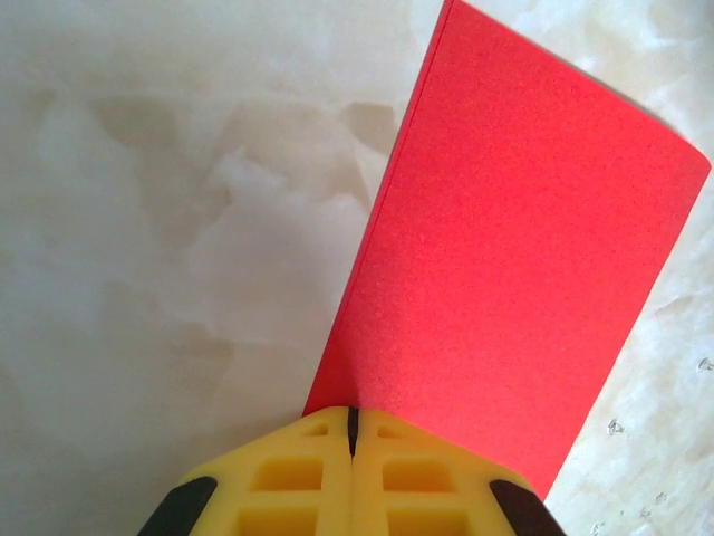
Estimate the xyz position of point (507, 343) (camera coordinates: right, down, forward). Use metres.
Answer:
(0.039, 0.018, 0.110)

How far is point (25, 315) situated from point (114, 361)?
1.4cm

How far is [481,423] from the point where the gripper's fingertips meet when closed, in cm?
4.1

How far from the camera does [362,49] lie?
0.07m

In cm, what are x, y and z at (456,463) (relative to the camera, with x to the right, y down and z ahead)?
(1.7, 3.0, 6.8)

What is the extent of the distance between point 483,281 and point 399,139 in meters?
0.04

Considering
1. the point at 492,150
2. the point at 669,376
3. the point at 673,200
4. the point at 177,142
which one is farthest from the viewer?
the point at 669,376

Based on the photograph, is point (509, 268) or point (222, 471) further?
point (509, 268)

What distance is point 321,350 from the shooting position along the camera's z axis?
0.09 meters

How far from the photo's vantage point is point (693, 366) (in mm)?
167

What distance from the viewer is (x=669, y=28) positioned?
0.10 m

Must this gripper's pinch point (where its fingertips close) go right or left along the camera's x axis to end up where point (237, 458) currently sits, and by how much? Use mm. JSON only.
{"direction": "left", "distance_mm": 19}

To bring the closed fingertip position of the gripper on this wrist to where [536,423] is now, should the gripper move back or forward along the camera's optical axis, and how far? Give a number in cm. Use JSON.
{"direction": "forward", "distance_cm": 3.5}

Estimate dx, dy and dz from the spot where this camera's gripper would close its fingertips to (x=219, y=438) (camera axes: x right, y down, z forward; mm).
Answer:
(-25, -3, -12)

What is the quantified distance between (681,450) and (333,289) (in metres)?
0.20

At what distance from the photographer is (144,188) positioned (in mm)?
62

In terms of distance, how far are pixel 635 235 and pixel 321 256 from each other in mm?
93

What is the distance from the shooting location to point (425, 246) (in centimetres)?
8.8

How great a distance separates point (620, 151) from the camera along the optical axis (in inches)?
4.13

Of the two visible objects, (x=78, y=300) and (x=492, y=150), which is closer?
(x=78, y=300)

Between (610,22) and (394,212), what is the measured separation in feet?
0.21

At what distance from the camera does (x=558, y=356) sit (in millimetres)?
122

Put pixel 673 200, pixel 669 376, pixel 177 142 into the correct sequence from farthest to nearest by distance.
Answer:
pixel 669 376 > pixel 673 200 > pixel 177 142

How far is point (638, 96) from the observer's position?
102mm

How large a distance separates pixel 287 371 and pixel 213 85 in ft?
0.17

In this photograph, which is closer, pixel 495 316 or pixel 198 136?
pixel 198 136

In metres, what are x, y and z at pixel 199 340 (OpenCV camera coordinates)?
(-0.025, 0.011, 0.073)
